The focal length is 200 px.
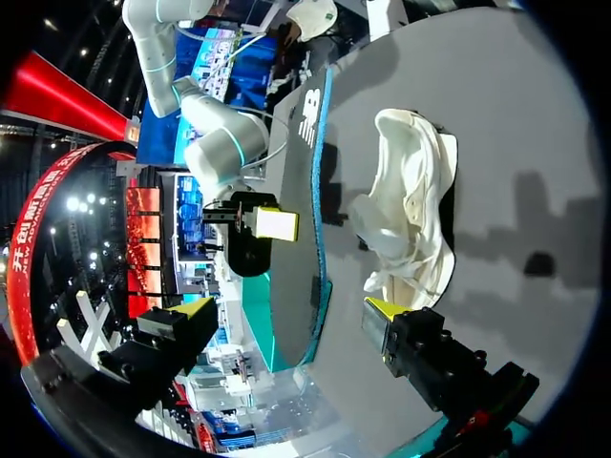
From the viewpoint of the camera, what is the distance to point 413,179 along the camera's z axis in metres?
0.243

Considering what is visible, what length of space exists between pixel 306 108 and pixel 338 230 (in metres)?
0.342

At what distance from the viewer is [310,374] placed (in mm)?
540

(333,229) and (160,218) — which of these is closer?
(333,229)

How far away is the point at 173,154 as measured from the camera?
1.734 m

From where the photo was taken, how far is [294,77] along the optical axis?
2.363 meters

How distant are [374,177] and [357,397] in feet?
1.655

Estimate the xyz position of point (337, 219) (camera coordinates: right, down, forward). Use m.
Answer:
(0.090, -0.020, 0.463)

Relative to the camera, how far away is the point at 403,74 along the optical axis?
0.259 metres

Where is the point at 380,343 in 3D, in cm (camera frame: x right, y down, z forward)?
(4.0, 5.6, 8.2)

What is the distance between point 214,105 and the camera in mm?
376

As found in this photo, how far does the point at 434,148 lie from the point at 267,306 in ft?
2.613

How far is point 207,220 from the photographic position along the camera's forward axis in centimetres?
20.8

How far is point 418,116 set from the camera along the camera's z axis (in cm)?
19.0

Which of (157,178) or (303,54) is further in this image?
(157,178)

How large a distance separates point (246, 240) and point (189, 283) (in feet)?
22.467

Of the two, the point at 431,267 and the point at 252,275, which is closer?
the point at 431,267

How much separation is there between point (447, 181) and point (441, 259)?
11.0 cm

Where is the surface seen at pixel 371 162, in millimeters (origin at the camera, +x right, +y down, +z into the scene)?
(143, -128, 362)

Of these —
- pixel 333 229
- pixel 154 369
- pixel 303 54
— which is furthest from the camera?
pixel 303 54

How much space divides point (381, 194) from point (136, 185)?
7.360 m

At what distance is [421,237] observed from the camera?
0.613 feet

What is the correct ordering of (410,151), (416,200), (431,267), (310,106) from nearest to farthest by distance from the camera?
(310,106) < (416,200) < (431,267) < (410,151)
